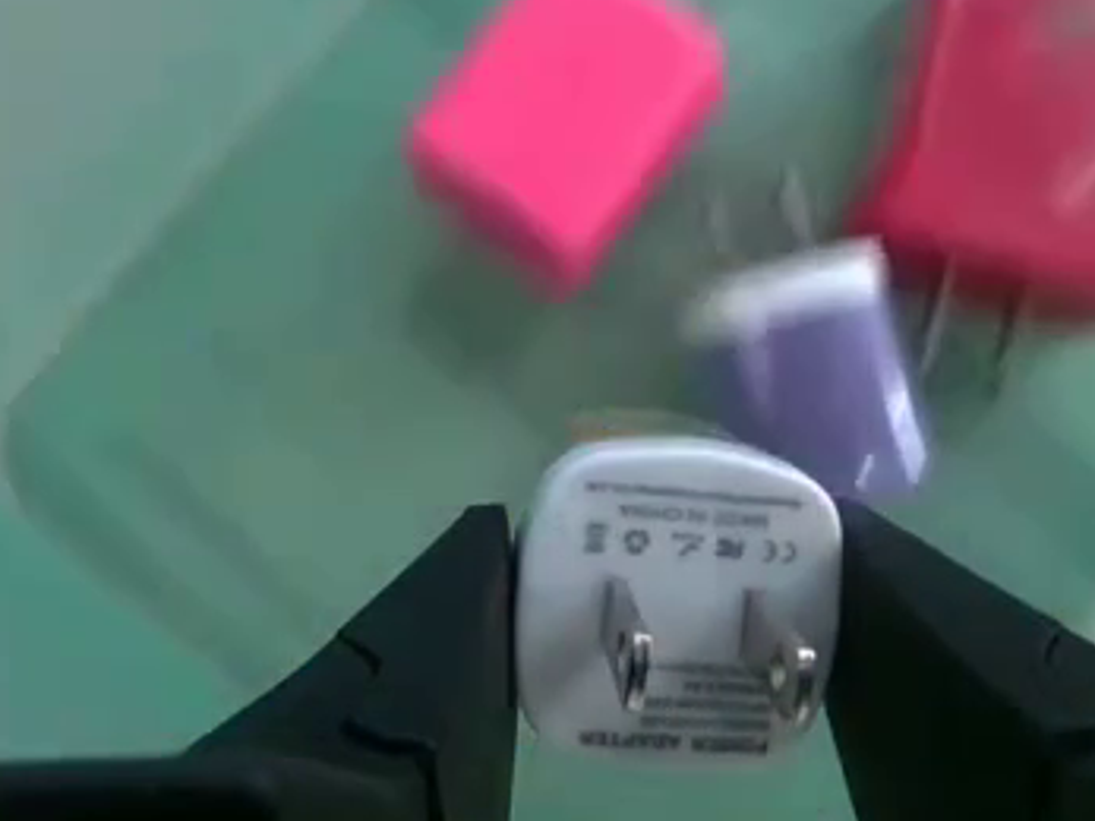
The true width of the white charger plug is 2.9 cm.
